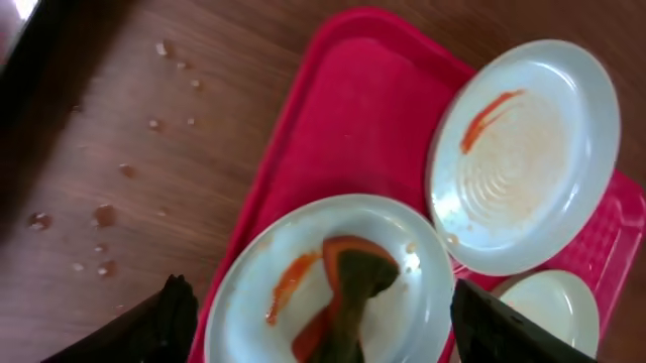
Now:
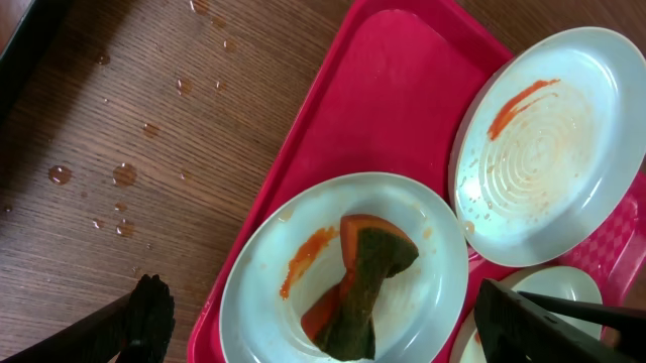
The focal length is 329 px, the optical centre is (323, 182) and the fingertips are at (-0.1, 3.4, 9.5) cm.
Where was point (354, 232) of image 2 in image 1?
[335, 255]
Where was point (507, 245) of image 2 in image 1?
[492, 254]
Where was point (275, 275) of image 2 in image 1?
[260, 303]
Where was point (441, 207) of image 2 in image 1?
[420, 223]
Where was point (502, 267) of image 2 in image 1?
[489, 277]
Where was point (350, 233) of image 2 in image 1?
[332, 256]
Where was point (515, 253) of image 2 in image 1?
[501, 261]
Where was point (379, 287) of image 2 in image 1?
[363, 308]
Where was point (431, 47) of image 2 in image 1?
[396, 71]
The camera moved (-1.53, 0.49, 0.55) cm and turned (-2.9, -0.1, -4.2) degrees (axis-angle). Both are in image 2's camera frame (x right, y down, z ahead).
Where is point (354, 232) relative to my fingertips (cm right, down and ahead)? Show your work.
Match in image 1: (335, 255)
Lens distortion: small
With the camera's turn undone = (335, 255) rotated by (2.9, 0.1, 4.2) degrees = (331, 238)
Shift in x = 331 - 354 = -23 px
Pixels from centre = 331 - 323 = 8 px
Depth = (focal length × move right - pixels from centre × move ahead) / shift = (329 × (-1.53) - 8 × 0.55) / (-23) = (-503.37 - 4.4) / (-23) = -507.77 / (-23) = 22.1 cm
Right of the camera = (x - centre x) × depth / focal length = (354 - 323) × 22.1 / 329 = 2.1 cm
Down from the camera = (y - centre y) × depth / focal length = (232 - 182) × 22.1 / 329 = 3.4 cm
From the fingertips = (right, down, depth) - fingertips = (2.1, 3.4, 22.1) - (-0.1, 3.4, 9.5) = (2.2, 0.0, 12.6) cm
Would closing now pinch that exact spot? no
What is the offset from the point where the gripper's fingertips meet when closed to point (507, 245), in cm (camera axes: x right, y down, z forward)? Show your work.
Match in image 1: (492, 254)
Lens distortion: small
With the camera's turn undone = (492, 254) rotated by (2.9, 0.1, 4.2) degrees = (486, 249)
Shift in x = 486 - 507 = -21 px
Pixels from centre = 486 - 323 = 163 px
Depth = (focal length × move right - pixels from centre × move ahead) / shift = (329 × (-1.53) - 163 × 0.55) / (-21) = (-503.37 - 89.65) / (-21) = -593.02 / (-21) = 28.2 cm
Right of the camera ≈ 15.9 cm
Down from the camera ≈ 5.5 cm
From the fingertips = (right, down, depth) - fingertips = (15.9, 5.5, 28.2) - (-0.1, 3.4, 9.5) = (16.0, 2.1, 18.7) cm
Would closing now pinch that exact spot? no
